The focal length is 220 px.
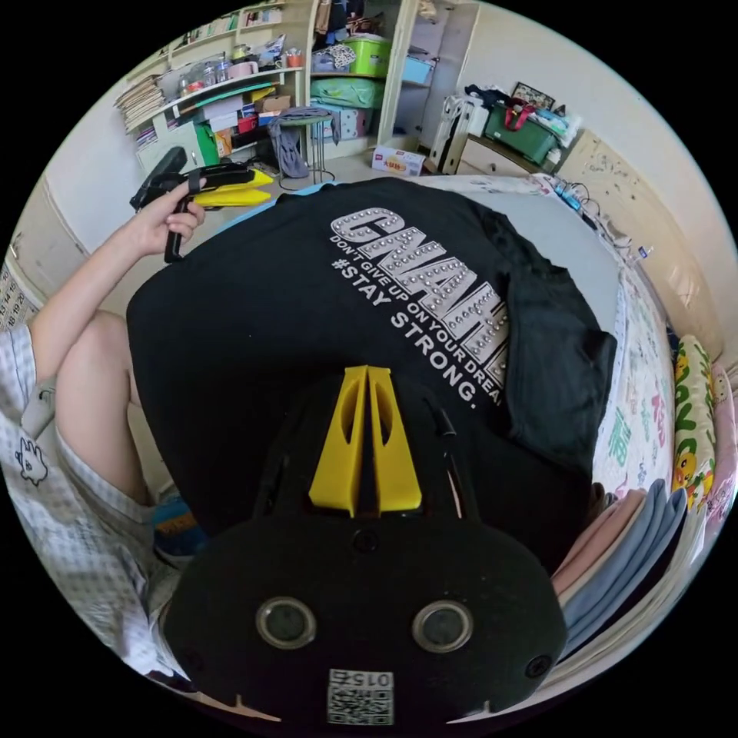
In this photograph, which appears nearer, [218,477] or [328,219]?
[218,477]

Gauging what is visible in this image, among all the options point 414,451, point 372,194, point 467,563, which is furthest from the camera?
point 372,194

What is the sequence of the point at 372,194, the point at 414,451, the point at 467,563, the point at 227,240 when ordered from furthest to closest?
the point at 372,194 > the point at 227,240 > the point at 414,451 > the point at 467,563

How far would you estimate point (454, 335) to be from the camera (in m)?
0.231

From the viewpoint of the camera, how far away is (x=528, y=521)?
17.2 cm

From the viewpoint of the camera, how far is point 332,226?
0.271 m

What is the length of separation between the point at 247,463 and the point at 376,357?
0.156 metres

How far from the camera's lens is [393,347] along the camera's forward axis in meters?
0.216

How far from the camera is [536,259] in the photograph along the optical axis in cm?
31.4

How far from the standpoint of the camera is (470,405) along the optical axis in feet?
0.676

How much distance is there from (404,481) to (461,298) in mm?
249

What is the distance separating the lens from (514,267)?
0.295 meters

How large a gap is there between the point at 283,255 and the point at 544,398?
371 millimetres

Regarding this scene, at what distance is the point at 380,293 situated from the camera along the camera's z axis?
236mm

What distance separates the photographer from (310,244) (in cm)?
25.2

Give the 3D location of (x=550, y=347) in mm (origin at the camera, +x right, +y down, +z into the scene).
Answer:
(249, -44, 245)

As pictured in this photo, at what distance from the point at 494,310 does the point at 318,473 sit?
28.4cm

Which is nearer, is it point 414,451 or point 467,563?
point 467,563

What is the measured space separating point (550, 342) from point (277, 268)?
1.240ft

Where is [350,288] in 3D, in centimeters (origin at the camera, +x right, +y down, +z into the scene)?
(-2.4, -10.1, 23.4)

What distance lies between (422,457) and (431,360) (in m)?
0.158

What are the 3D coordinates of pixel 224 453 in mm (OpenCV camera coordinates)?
(-135, 68, 167)

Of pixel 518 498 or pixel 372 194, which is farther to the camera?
pixel 372 194
